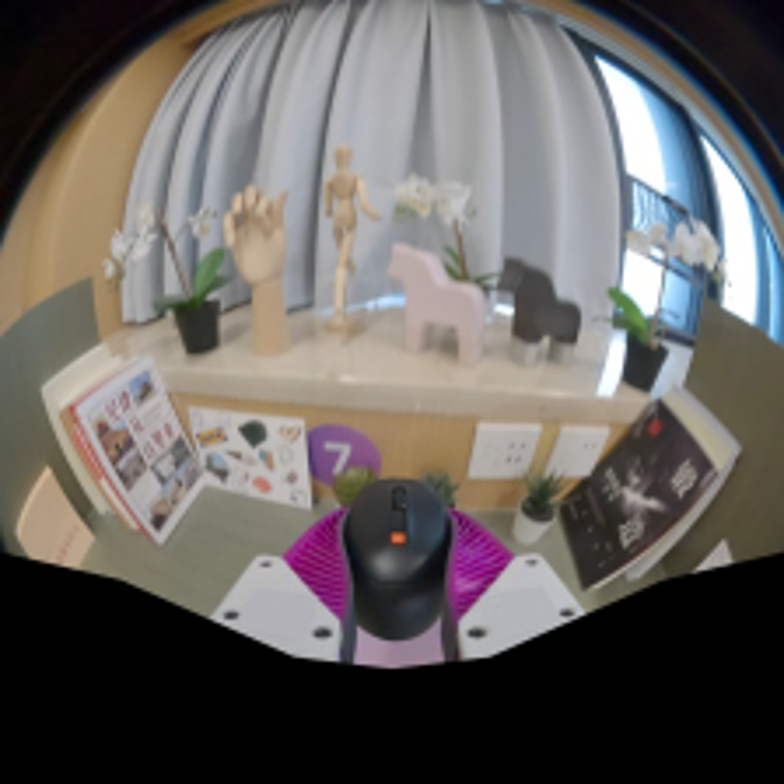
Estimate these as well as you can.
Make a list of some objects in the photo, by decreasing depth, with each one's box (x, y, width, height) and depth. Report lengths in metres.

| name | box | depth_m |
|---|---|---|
| sticker sheet | [189, 406, 123, 102] | 0.423 |
| purple round sign | [308, 424, 74, 62] | 0.414 |
| white potted orchid | [105, 206, 126, 148] | 0.406 |
| wooden mannequin figure | [326, 147, 56, 185] | 0.399 |
| pink horse figurine | [388, 245, 98, 119] | 0.392 |
| white potted orchid | [396, 175, 101, 119] | 0.386 |
| white wall socket | [469, 424, 73, 56] | 0.383 |
| small potted succulent | [332, 466, 46, 42] | 0.382 |
| black horse figurine | [497, 259, 84, 87] | 0.380 |
| white wall socket | [546, 427, 63, 49] | 0.376 |
| small potted succulent | [511, 472, 53, 74] | 0.374 |
| small potted succulent | [420, 472, 38, 36] | 0.374 |
| wooden hand model | [224, 186, 66, 171] | 0.345 |

